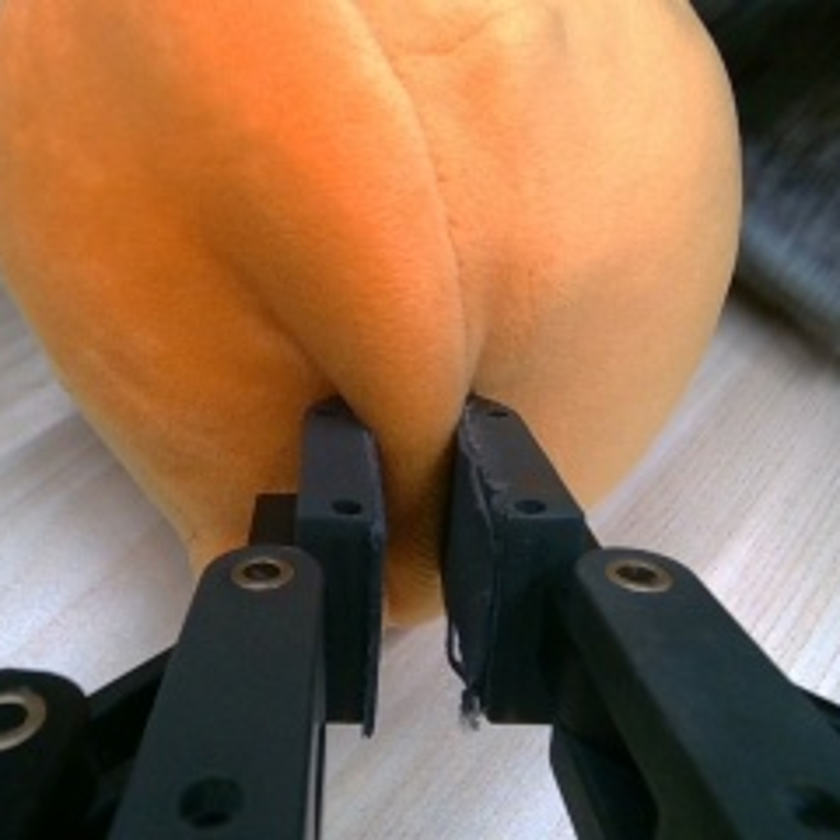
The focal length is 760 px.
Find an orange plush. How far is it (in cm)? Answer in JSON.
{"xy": [299, 211], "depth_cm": 8.2}
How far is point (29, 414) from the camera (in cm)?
16.6
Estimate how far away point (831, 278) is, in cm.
18.2
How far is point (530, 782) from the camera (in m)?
0.134
